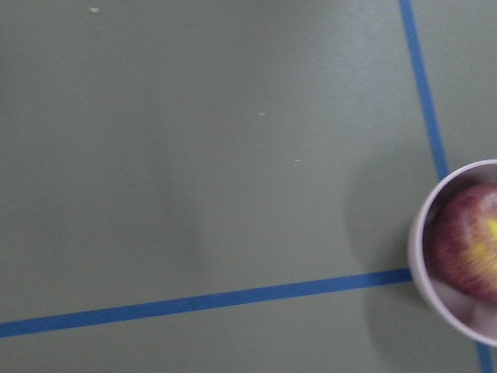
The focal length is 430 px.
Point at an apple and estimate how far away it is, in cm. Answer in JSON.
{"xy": [496, 242], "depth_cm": 27.4}
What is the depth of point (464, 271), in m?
0.282
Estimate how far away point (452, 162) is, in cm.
33.7
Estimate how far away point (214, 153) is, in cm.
32.3
